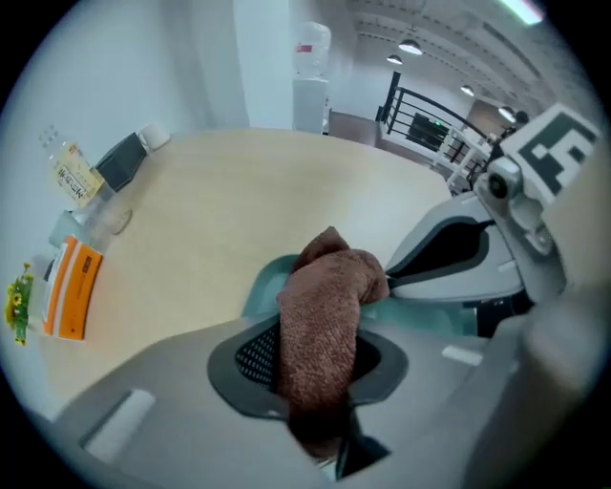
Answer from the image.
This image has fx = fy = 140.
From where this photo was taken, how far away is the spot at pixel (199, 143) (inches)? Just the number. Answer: 11.3
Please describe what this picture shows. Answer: A fisheye view shows grey gripper jaws and a brown cloth above a light-coloured table, with several small items along the left side and a railing and hanging lamps in the background.
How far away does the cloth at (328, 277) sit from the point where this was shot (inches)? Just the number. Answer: 3.8
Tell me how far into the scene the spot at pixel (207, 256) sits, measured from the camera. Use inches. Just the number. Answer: 5.4
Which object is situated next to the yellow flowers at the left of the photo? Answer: The orange and white box.
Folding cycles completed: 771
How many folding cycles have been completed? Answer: 771 folding cycles.
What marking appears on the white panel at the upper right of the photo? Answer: The white panel bears a dark, blocky square marker pattern.
